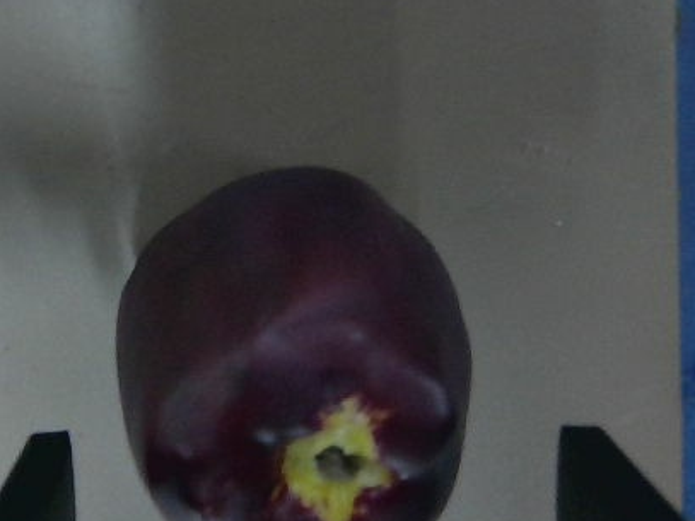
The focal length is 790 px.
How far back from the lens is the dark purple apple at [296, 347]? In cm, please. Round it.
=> 13 cm
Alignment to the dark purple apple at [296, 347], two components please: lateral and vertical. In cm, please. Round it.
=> left: 0 cm, up: 3 cm
